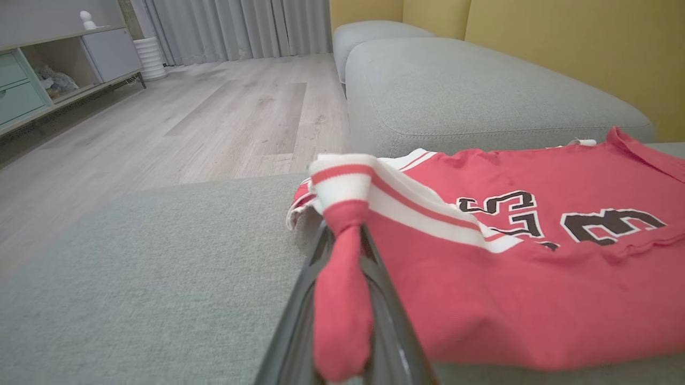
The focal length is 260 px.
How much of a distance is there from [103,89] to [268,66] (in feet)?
4.765

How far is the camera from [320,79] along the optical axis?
210.7 cm

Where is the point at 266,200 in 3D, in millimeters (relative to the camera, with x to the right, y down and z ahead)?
(-74, -3, 258)

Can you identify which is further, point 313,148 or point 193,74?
point 193,74

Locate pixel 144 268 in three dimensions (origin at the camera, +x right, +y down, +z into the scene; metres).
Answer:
(-0.151, 0.050, 0.195)

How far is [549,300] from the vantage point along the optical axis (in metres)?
0.125

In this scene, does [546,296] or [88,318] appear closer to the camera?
[546,296]

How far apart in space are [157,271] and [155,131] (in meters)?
1.589

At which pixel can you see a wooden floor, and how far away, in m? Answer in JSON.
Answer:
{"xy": [214, 107], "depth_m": 1.689}

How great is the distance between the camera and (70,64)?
5.564ft

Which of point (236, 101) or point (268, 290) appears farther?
point (236, 101)

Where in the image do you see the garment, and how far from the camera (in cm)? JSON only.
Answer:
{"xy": [508, 267], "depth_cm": 14.0}

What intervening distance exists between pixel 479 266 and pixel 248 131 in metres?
1.393

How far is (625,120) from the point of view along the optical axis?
45.2 cm

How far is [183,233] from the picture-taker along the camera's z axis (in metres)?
0.227

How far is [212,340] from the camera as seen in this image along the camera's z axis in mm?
144

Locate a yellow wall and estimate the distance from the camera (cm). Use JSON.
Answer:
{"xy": [562, 43], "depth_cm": 73.1}

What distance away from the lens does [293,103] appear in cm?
165.9

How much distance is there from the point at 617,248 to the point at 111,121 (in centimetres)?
228.3

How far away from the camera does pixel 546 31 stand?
78.5 centimetres
